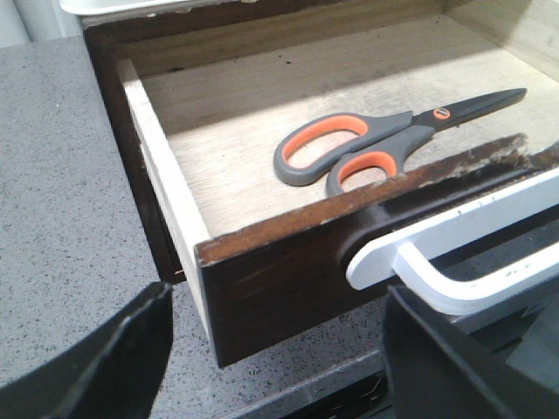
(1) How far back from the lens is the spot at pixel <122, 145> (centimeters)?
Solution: 24.6 cm from the camera.
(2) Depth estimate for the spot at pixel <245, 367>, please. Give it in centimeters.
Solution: I'd estimate 29.9 cm.
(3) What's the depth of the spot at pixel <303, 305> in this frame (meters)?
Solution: 0.176 m.
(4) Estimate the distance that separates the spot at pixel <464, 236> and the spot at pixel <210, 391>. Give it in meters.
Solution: I get 0.196 m.
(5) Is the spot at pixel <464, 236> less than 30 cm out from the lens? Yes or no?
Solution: Yes
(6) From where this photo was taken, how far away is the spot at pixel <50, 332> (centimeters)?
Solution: Close to 31.6 cm.
